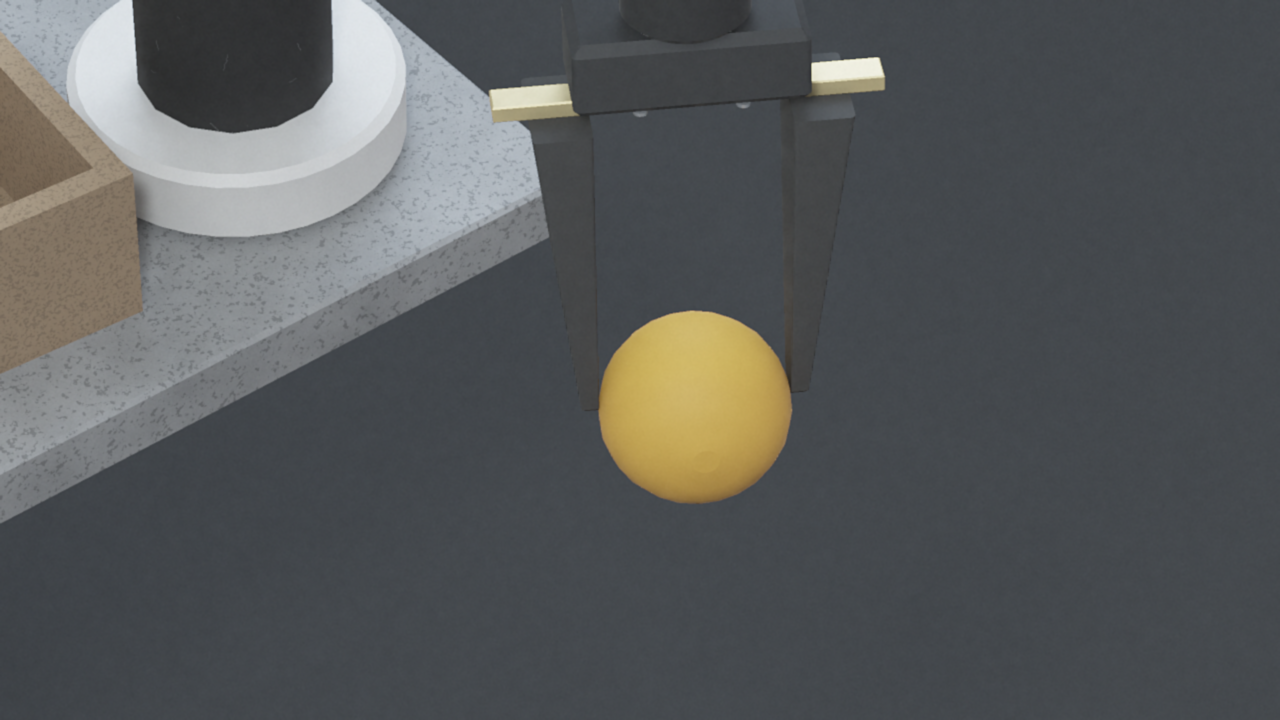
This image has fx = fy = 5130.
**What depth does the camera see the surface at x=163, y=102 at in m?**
2.13 m

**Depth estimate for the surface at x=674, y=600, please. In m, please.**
2.88 m

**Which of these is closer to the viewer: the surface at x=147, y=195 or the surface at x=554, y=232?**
the surface at x=554, y=232

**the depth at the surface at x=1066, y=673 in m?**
2.85 m

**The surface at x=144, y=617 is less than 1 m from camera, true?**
no

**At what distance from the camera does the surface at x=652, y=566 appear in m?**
2.90 m

